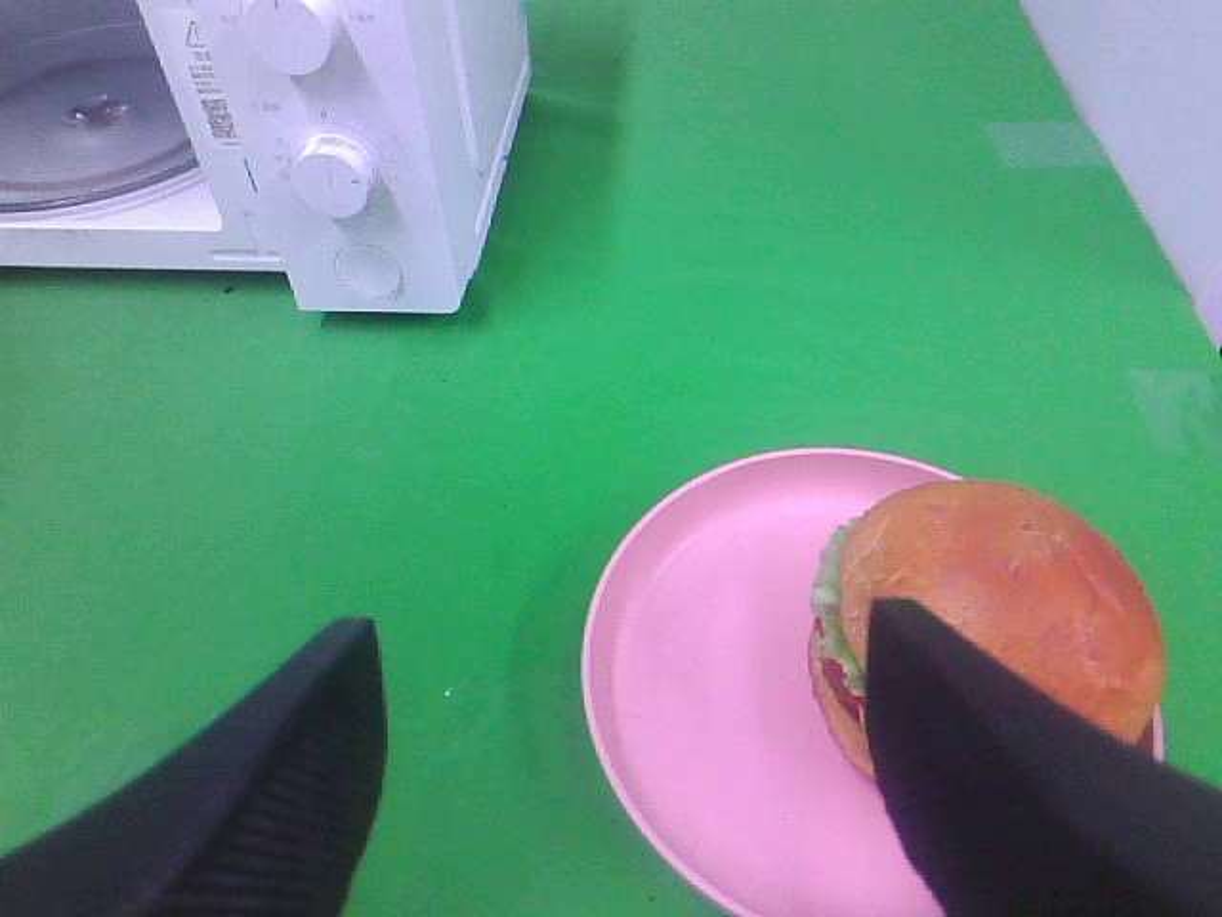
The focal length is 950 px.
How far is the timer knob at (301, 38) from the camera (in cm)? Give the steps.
True size ≈ 3.8 cm
Edges: (247, 38), (335, 38)
Size in the image = 335 - 247 = 88 px
Distance = focal length × true size / size in the image = 950 × 3.8 / 88 = 41.0 cm
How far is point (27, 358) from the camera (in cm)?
52.9
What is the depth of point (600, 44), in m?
0.78
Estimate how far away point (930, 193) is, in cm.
63.6
